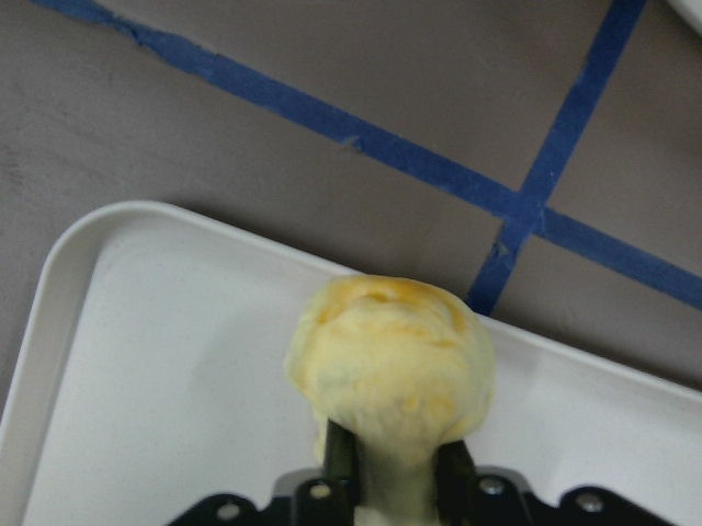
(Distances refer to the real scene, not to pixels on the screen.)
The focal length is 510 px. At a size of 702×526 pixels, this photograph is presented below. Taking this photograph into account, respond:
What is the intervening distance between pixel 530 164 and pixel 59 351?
17.0 cm

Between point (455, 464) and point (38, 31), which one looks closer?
point (455, 464)

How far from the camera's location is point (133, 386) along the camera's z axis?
17.6 centimetres

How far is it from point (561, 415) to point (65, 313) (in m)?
0.171

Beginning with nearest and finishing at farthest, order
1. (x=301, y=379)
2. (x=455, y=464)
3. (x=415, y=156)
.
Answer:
1. (x=455, y=464)
2. (x=301, y=379)
3. (x=415, y=156)

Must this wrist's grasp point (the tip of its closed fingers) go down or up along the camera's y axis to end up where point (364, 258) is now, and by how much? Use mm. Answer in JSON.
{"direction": "up", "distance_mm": 59}

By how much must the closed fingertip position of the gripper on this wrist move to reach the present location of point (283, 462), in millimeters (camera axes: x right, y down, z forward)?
(-36, 12, 18)

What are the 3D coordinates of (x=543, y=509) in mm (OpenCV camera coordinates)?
(41, 53, 110)

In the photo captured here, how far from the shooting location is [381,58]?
0.537 ft

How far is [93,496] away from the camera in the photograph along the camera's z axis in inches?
7.13

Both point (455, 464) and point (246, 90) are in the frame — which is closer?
point (455, 464)

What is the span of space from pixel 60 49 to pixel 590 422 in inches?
8.47

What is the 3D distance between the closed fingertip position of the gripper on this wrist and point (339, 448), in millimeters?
32

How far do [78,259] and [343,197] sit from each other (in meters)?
0.089

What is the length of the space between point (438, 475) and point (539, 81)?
124 millimetres

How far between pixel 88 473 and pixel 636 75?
0.230 m

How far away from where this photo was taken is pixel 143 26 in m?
0.164

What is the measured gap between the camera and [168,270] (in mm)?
171

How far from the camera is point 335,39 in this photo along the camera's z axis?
0.163m

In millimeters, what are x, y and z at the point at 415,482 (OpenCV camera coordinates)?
(16, 56, 129)

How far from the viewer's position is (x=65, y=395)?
17.7cm

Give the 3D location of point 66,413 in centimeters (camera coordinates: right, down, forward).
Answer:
(-10.0, 5.3, 17.8)

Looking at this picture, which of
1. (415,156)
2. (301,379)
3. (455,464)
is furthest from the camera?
(415,156)

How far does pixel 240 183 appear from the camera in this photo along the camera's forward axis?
0.169m

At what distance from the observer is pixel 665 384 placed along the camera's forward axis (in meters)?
0.166

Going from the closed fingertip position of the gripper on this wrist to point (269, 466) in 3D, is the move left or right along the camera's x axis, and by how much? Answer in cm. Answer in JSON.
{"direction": "left", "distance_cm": 4.1}
